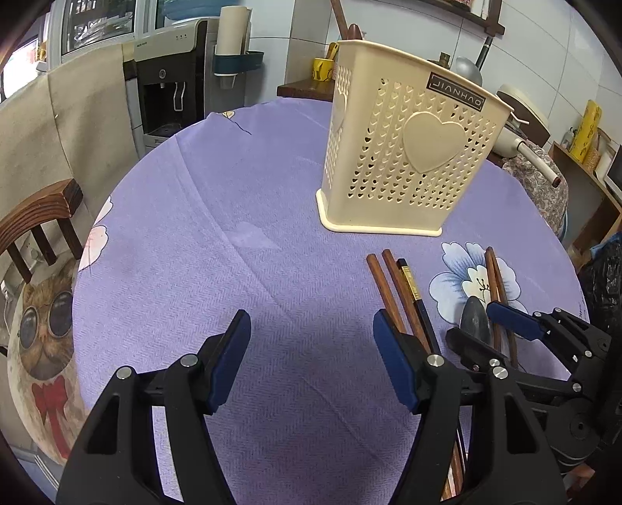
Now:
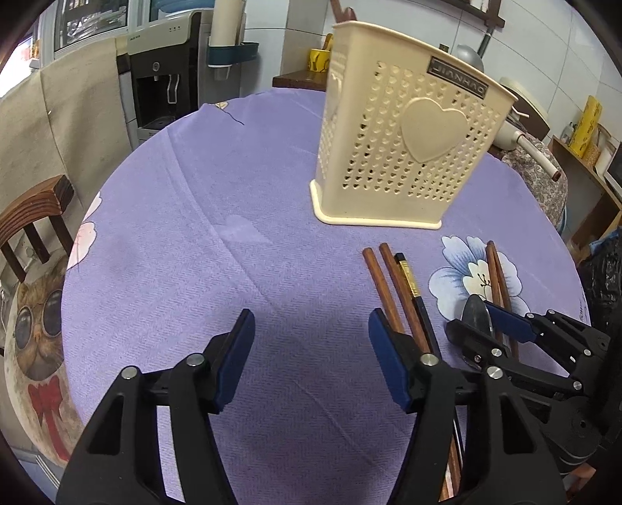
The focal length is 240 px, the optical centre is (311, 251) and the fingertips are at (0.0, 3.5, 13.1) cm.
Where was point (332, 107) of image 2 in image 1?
[338, 121]
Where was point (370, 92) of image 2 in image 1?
[374, 107]
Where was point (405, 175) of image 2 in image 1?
[406, 184]
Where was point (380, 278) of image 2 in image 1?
[383, 282]
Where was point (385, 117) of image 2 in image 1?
[388, 131]
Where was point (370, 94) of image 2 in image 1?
[374, 109]
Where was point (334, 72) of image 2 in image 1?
[340, 87]
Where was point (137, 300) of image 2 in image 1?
[150, 301]
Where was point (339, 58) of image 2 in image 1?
[345, 74]
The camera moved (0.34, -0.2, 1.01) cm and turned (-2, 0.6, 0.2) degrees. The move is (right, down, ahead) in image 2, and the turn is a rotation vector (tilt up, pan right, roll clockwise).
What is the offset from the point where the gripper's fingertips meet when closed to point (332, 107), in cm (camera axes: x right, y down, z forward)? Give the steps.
Same point in image 1: (338, 121)
Lens distortion: too large to triangulate
Estimated depth: about 14.1 cm
Right of the camera: about 1.4 cm
Down from the camera: about -9.7 cm
Offset = (right, down, depth) - fingertips = (1.4, -9.7, 14.1) - (0.0, 3.5, 13.1) = (1.4, -13.2, 1.0) cm
Would closing now pinch that exact spot? no
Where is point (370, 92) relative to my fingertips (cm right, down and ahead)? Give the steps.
Same point in image 1: (374, 107)
Lens distortion: too large to triangulate
Estimated depth: about 11.3 cm
Right of the camera: about 3.4 cm
Down from the camera: about -9.2 cm
Offset = (right, down, depth) - fingertips = (3.4, -9.2, 11.3) - (0.0, 3.5, 13.1) = (3.4, -12.7, -1.8) cm
Would closing now pinch that exact spot? no
